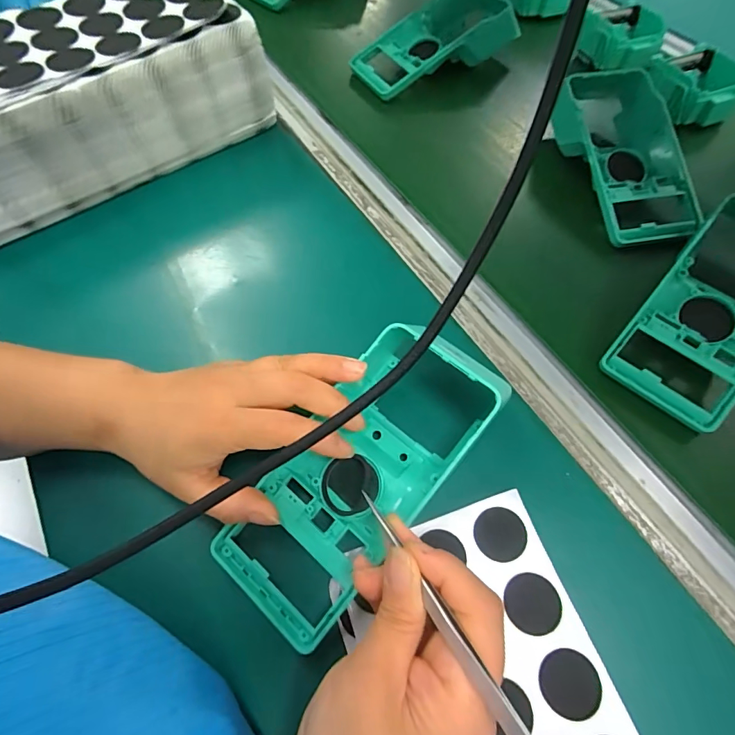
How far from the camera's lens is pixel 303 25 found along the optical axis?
56.3cm

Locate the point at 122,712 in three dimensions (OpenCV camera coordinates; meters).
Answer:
(-0.094, 0.133, 0.167)

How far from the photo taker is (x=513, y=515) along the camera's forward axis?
25.4cm

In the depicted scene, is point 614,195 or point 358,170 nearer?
point 614,195

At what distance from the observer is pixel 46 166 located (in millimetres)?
343

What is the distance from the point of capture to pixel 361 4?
58.7 cm

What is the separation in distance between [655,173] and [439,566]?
396 millimetres

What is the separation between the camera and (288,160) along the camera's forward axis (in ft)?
1.390

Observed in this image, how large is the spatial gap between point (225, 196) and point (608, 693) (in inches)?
18.15

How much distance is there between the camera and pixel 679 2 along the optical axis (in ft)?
2.242

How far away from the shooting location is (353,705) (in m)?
0.164

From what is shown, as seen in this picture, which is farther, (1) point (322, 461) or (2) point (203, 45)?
(2) point (203, 45)

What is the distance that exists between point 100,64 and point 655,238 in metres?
0.461

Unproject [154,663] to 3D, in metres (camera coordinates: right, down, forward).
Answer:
(-0.092, 0.128, 0.187)

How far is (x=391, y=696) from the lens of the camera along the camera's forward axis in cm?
16.2

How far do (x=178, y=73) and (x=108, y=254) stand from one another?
16.8cm

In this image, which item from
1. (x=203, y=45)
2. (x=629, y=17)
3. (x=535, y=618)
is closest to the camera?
(x=535, y=618)

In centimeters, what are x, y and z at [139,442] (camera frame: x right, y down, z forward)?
(-12.7, 4.1, 24.2)

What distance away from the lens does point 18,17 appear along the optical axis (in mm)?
353

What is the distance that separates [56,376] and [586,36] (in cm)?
62.0

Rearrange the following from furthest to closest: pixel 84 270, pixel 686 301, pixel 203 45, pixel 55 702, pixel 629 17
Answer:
pixel 629 17 > pixel 84 270 > pixel 203 45 > pixel 686 301 > pixel 55 702

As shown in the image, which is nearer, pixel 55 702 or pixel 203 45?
pixel 55 702

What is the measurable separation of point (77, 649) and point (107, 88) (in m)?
0.370
